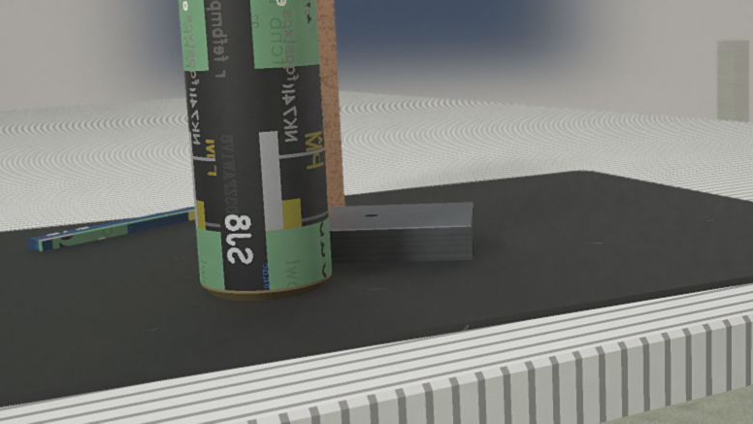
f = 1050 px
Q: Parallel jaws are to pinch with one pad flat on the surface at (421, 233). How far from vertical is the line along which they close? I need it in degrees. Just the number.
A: 89
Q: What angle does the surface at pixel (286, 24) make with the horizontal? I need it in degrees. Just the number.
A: 90
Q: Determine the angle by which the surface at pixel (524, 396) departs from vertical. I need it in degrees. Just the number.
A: 0
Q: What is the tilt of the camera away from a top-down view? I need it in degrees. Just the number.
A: 80
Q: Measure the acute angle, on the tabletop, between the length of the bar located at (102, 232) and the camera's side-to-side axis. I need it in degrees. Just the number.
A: 49
